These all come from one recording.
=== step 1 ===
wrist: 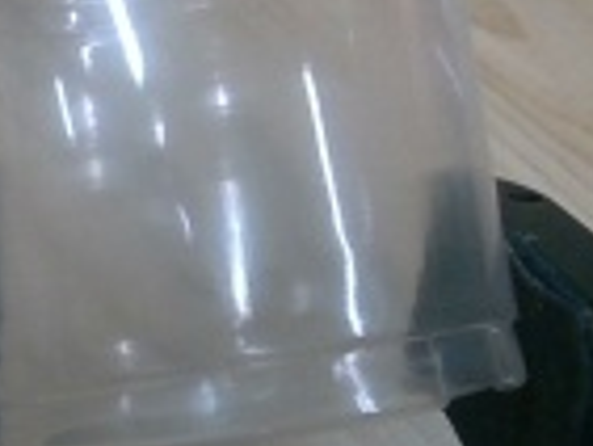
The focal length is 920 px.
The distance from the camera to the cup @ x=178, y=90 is 2.8 in.
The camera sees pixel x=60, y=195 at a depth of 2.8 in.
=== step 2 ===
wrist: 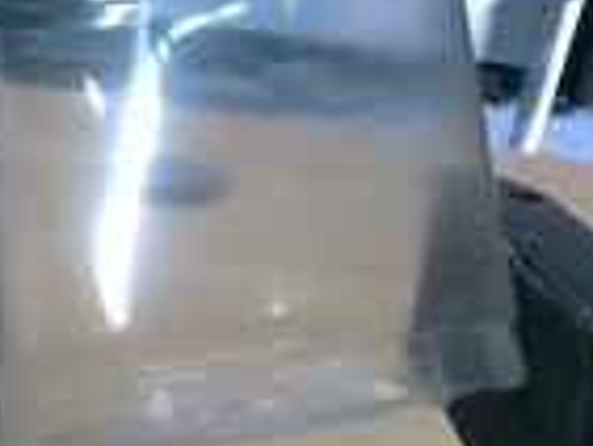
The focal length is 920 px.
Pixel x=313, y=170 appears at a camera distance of 2.9 in.
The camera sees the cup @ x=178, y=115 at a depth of 2.8 in.
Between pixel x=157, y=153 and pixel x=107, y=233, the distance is 0.3 in.
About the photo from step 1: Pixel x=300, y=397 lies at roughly 2.9 in from the camera.
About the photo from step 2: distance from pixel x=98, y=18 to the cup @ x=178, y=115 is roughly 0.4 in
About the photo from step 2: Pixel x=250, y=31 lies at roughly 2.8 in from the camera.
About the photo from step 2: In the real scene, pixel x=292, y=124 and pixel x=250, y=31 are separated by 0.3 in, point to point.
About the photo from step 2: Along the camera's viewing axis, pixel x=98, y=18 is 2.7 in out.
